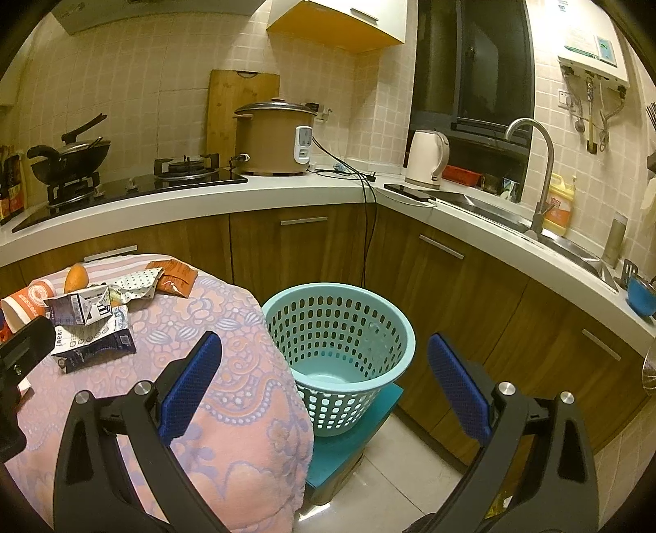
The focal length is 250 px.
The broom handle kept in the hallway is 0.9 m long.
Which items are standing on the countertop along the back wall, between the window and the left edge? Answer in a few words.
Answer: Kettle, rice cooker, cutting board, gas stove, wok, bottles
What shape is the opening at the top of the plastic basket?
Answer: The basket's opening is round.
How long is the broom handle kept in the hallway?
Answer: The broom handle is 0.9 m long.
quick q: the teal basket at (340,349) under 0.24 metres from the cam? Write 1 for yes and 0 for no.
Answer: 0
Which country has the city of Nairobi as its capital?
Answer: Nairobi is the capital of Kenya.
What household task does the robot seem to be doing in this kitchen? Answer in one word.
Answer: Tidying
